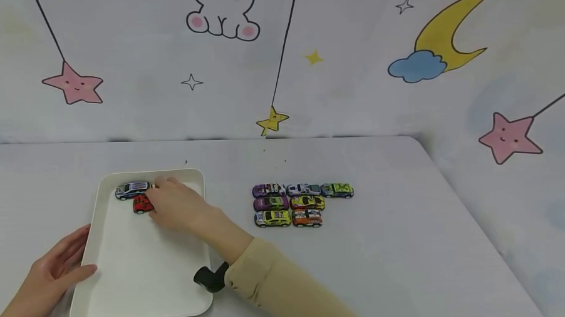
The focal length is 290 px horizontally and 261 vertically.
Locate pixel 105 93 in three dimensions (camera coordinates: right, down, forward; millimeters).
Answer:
(-329, -133, 504)

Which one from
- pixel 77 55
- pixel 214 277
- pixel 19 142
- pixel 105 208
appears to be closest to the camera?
pixel 214 277

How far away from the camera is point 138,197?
0.50 meters

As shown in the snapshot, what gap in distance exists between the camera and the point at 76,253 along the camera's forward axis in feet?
1.38

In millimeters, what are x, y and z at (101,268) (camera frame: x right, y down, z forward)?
(-277, 189, 426)

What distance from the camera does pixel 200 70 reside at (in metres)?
0.51

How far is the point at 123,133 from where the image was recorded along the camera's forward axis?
1.937 ft

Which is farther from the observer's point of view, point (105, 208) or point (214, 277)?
point (105, 208)

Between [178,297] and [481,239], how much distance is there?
1.796 feet

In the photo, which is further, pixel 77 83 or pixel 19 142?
pixel 19 142

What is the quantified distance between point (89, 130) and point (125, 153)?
0.296 feet

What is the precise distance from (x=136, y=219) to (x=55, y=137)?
11.39 inches

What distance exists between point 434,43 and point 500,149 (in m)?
0.24

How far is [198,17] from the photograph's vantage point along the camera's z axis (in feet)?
1.42

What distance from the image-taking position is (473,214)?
2.061ft

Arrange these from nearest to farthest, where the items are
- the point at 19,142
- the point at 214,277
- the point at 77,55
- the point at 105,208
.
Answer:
the point at 214,277
the point at 77,55
the point at 105,208
the point at 19,142

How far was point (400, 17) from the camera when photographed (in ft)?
1.64

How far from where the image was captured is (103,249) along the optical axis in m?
0.45

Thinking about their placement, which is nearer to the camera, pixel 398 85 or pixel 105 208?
pixel 105 208

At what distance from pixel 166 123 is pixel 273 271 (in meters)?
0.41

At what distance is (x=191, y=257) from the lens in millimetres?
472

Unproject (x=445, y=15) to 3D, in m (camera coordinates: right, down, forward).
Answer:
(0.259, -0.258, 0.506)

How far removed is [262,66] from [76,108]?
1.208 ft
